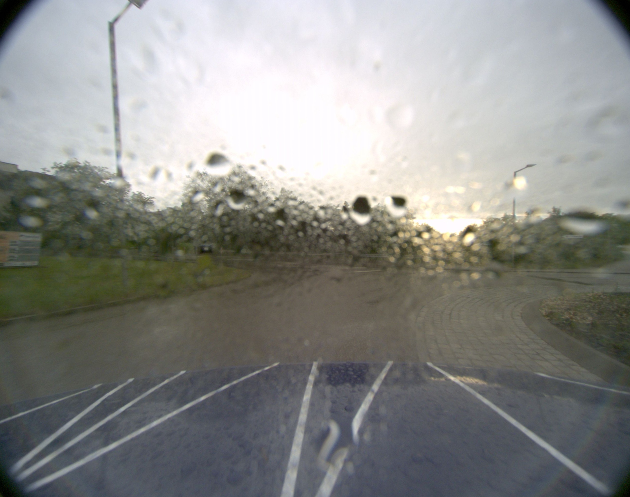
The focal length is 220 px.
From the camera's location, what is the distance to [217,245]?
3728 cm

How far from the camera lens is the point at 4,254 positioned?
10753 millimetres

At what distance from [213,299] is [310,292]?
11.3ft

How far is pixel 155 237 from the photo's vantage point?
35.2 m

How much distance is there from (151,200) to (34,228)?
16766 millimetres

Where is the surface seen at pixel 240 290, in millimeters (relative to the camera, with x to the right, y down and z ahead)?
(-3114, 1624, 9082)

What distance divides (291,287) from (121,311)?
5.64m

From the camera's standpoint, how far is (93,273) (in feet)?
37.2

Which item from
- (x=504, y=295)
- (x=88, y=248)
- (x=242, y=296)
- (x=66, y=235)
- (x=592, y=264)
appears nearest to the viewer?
(x=242, y=296)

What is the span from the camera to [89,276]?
1066 cm

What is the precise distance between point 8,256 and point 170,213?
7617cm

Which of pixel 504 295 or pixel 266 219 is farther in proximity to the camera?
pixel 266 219

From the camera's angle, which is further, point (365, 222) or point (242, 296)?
point (365, 222)

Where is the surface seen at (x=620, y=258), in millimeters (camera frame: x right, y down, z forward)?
(38699, 954, 28119)

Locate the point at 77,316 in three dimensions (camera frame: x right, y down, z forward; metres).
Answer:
(-5.72, 1.56, 5.29)

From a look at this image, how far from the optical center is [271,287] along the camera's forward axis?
9838 mm

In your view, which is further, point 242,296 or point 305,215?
point 305,215

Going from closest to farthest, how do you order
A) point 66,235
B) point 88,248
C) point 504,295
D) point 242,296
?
point 242,296
point 504,295
point 66,235
point 88,248

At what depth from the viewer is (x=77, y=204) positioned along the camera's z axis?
3639 cm

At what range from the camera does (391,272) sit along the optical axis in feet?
52.5

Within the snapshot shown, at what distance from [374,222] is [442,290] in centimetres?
1814

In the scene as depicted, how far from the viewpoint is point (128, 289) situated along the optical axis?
7.32 metres

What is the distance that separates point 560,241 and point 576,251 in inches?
194
